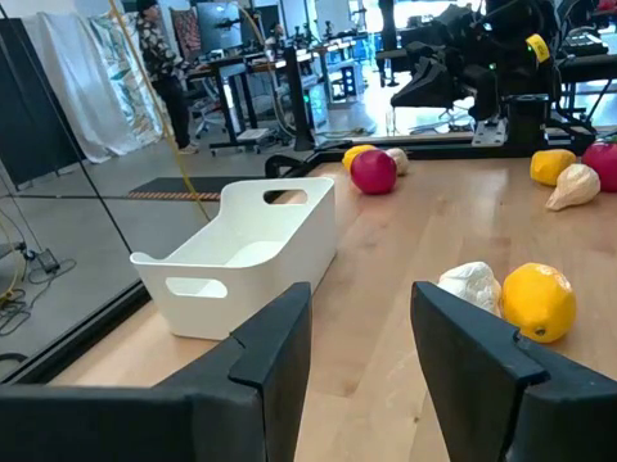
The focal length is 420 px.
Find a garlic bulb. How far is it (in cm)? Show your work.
Location: (579, 184)
Opposite edges: (566, 169), (576, 205)
Span in the image = √((576 - 566)² + (205 - 169)²) = 37 px
True span ≈ 4.3 cm
Depth = focal length × true span / span in the image = 420 × 4.3 / 37 = 48.8 cm
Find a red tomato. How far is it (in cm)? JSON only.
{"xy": [616, 155], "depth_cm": 48.6}
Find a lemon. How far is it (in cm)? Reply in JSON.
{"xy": [536, 293], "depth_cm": 29.5}
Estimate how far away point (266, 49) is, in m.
4.231
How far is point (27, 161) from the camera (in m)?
4.371
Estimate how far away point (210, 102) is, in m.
5.274
